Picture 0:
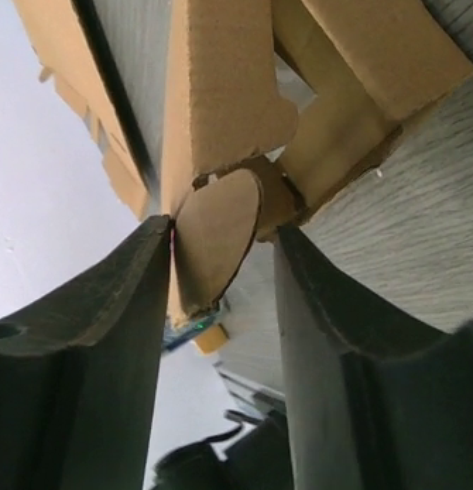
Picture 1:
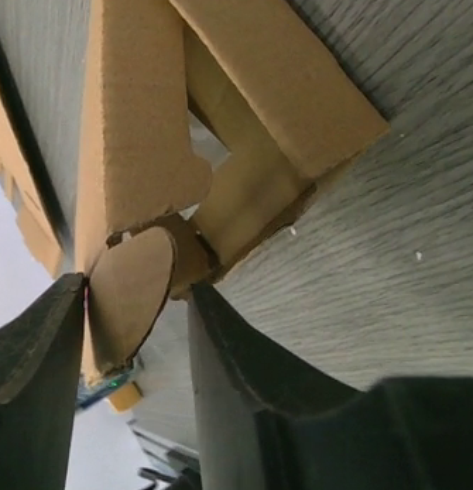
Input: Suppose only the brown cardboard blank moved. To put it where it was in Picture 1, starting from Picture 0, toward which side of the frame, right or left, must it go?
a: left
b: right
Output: a
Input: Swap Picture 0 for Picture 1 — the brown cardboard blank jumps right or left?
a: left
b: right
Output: a
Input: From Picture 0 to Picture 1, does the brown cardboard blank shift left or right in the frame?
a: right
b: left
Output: b
